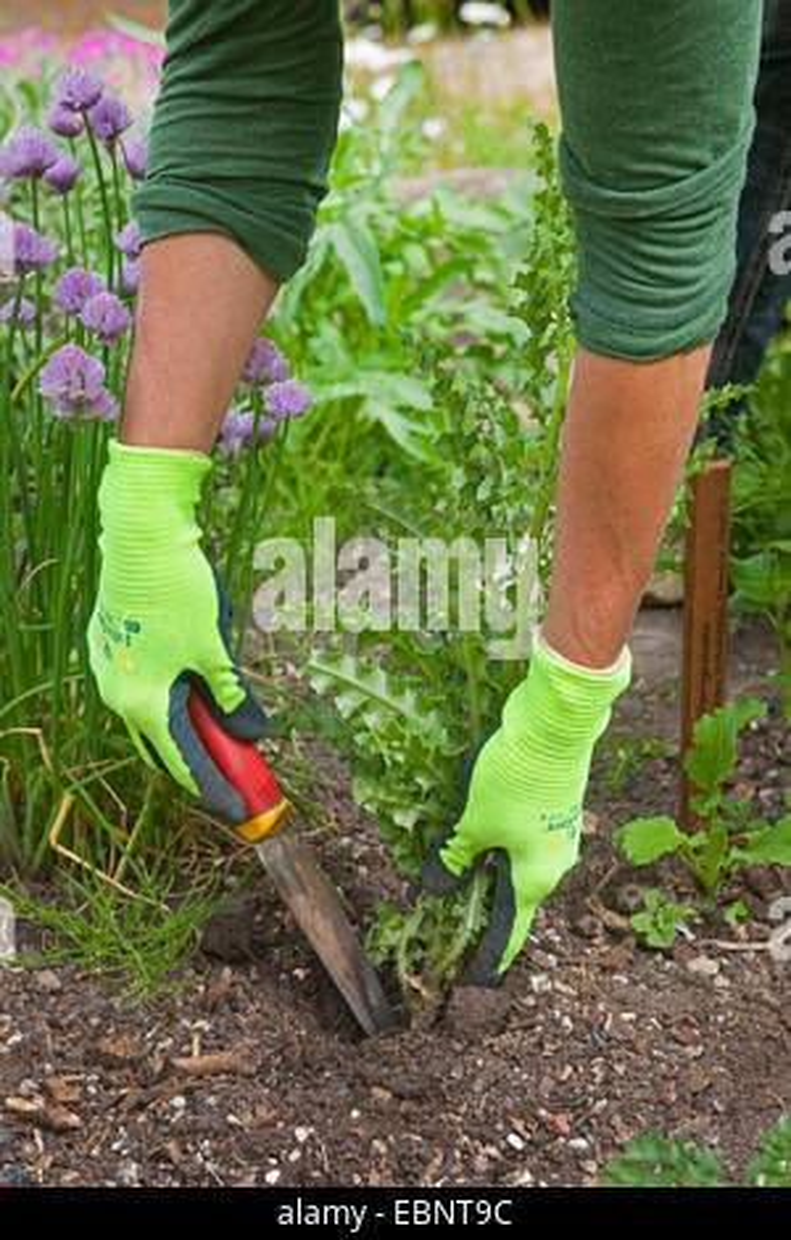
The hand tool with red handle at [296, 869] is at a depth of 130.2 cm.
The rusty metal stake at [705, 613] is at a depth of 139.6 cm.
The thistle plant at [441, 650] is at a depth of 132.3 cm.
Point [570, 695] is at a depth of 119.0 cm.
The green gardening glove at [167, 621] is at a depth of 123.6 cm.
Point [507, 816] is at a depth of 125.3 cm.
